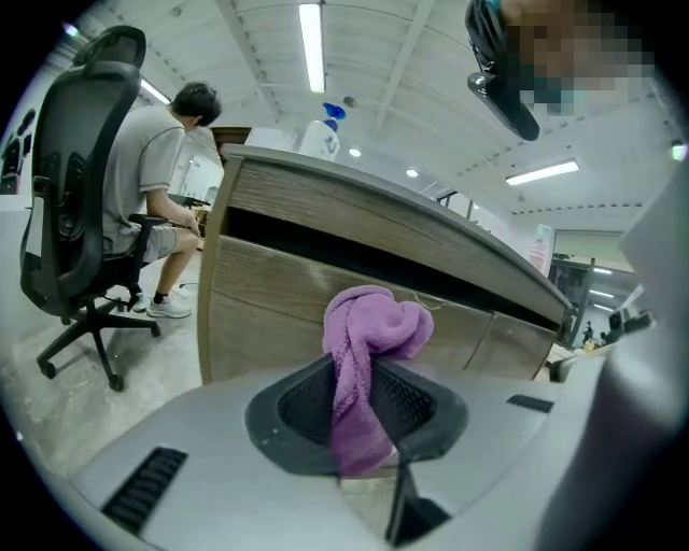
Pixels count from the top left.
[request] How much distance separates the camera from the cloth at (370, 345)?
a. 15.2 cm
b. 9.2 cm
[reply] b
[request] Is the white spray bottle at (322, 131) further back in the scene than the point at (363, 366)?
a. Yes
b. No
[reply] a
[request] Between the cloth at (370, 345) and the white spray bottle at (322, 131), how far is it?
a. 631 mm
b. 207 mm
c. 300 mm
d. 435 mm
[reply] c
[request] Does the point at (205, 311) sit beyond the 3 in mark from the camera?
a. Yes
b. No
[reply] a
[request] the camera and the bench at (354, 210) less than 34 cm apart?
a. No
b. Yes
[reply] b
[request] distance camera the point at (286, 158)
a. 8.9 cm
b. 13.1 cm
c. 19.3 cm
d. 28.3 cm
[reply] b
